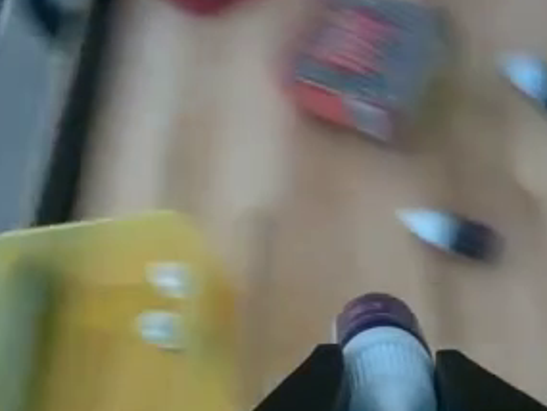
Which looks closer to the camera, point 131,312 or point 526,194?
point 526,194

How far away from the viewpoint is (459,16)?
38.0 cm

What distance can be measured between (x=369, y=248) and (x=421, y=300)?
4.2 centimetres

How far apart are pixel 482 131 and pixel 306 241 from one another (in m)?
0.116

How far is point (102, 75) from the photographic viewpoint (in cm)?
46.4

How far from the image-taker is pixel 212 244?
37.3 centimetres

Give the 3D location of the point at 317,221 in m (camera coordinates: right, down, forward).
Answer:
(0.026, 0.010, 0.354)

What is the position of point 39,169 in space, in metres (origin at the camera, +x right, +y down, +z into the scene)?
(-0.154, -0.022, 0.433)

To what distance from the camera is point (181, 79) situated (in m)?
0.440

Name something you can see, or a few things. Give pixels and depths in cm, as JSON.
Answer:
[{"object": "dark purple cap", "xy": [379, 315], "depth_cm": 11.8}]

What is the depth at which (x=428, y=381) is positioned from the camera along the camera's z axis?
0.098 metres

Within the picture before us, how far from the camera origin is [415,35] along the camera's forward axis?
32.7 centimetres

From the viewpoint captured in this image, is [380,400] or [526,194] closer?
[380,400]

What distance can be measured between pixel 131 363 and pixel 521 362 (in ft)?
0.696

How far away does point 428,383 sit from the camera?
9.8cm

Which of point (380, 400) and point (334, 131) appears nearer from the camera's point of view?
point (380, 400)

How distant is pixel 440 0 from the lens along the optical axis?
39.0 cm

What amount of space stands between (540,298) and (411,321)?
20.3 centimetres
